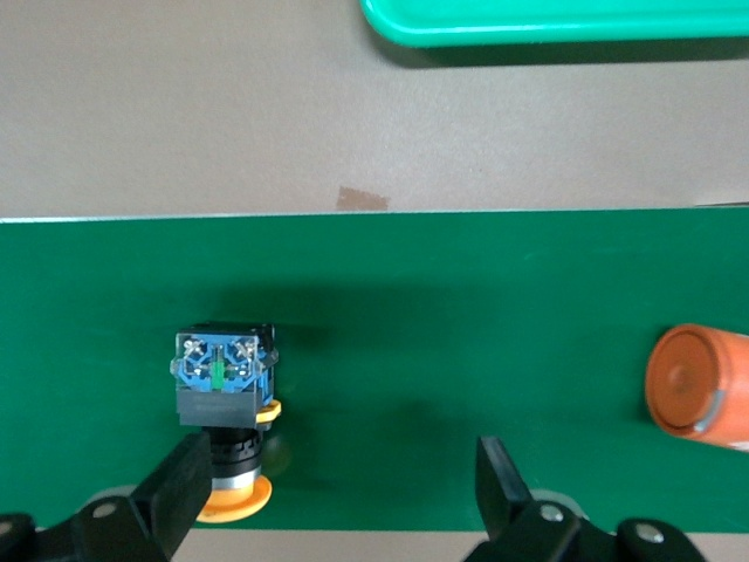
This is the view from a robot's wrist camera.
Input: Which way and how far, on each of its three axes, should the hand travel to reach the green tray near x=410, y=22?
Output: The fingertips need to go 2.8 cm to the right, 18.4 cm up and 8.7 cm forward.
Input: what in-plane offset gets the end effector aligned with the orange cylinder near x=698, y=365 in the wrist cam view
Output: You'd go 13.5 cm to the right and 2.6 cm up.
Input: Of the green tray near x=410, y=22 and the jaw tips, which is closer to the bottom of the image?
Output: The jaw tips are nearer the bottom of the image than the green tray near x=410, y=22.
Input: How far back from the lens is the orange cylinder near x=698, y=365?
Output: The orange cylinder near x=698, y=365 sits about 17.3 cm away.
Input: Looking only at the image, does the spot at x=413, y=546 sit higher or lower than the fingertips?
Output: In the image, the spot at x=413, y=546 appears lower than the fingertips.
